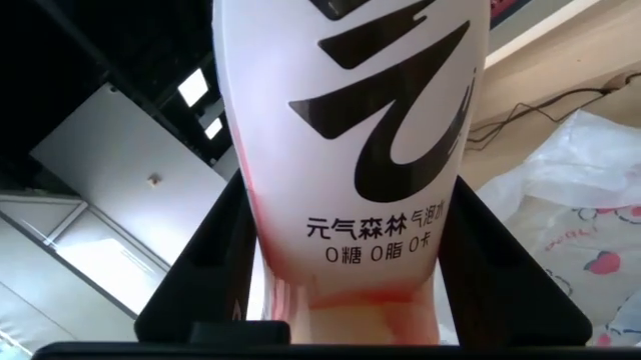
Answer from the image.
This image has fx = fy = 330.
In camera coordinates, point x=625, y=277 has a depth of 280 mm.
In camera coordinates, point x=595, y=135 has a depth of 358 mm.
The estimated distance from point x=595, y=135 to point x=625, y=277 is 161 mm.
